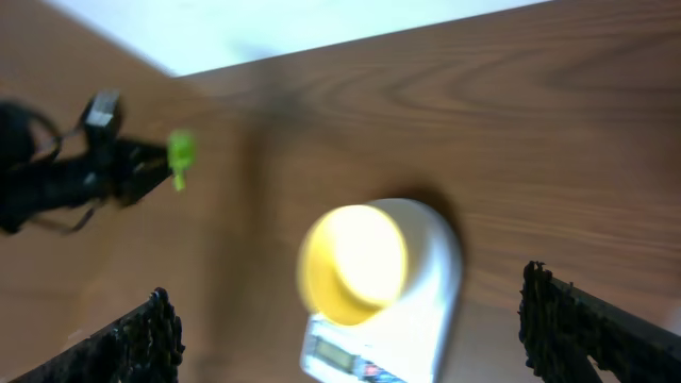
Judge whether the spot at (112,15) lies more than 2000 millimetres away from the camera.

No

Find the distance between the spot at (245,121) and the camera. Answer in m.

Around 0.672 metres

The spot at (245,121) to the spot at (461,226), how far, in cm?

Around 46.7 centimetres

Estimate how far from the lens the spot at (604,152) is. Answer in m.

Around 0.314 metres

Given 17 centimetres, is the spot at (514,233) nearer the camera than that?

No

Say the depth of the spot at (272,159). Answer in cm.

Around 58.6 centimetres

